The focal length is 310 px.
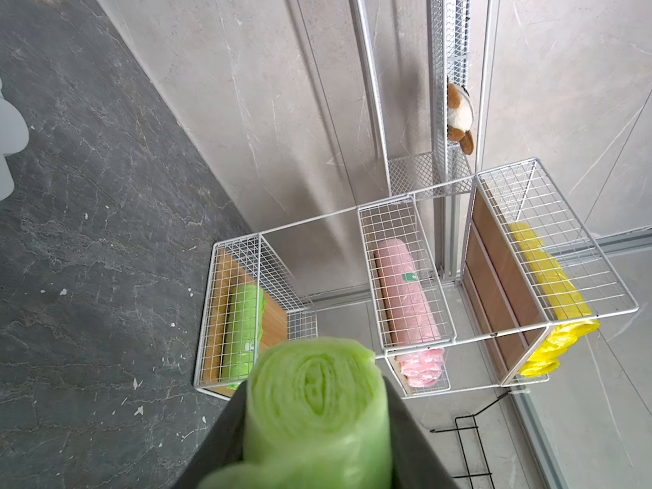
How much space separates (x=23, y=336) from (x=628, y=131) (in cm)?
87.7

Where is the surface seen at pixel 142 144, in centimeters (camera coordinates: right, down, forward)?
(-23.0, -11.7, 37.7)

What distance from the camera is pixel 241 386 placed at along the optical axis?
93mm

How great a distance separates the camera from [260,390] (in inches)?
3.00

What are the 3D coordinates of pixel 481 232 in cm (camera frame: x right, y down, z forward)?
(22.6, -1.9, 46.9)

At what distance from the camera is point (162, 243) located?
38.5cm

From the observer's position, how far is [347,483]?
0.067 m

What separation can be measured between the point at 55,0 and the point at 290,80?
0.916ft

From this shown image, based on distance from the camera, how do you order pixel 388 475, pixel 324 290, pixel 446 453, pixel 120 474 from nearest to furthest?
pixel 388 475 < pixel 120 474 < pixel 446 453 < pixel 324 290

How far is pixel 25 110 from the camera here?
0.247 metres

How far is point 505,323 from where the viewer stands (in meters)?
0.462

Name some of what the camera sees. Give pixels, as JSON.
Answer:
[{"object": "shelf", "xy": [400, 207]}]

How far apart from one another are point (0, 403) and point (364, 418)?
267 mm

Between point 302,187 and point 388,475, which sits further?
point 302,187

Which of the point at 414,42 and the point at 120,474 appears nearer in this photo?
the point at 120,474

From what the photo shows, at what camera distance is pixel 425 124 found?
0.538 meters

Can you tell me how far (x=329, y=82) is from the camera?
0.472 m

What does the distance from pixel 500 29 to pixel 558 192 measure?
8.95 inches
